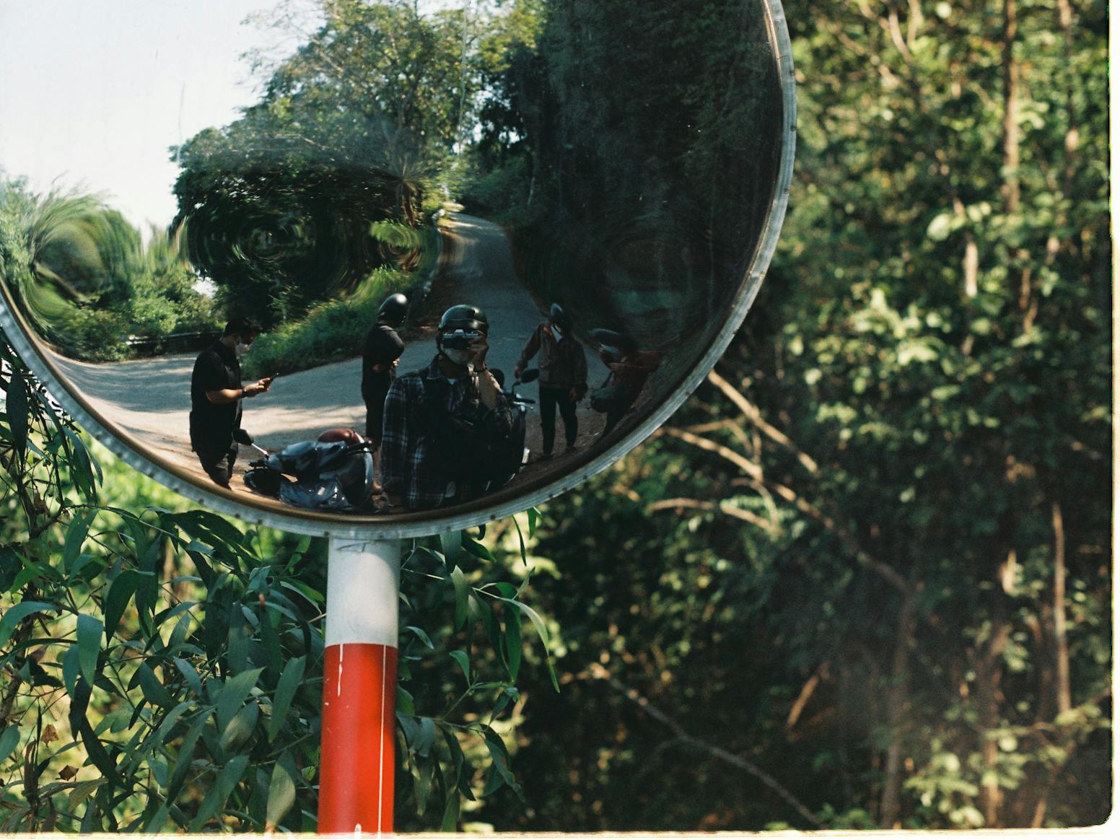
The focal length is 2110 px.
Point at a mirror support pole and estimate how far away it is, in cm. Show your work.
Location: (358, 686)
Edges: (356, 830), (364, 543)
Size in pixels = sqrt((364 - 356)**2 + (830 - 543)**2) = 287 px
Physical size ~ 29.0 cm
Distance from the camera = focal length * physical size / size in pixels = 2110 * 29.0 / 287 = 213.2 cm
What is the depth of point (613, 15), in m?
2.142
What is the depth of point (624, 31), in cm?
214.3
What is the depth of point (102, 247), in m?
2.103
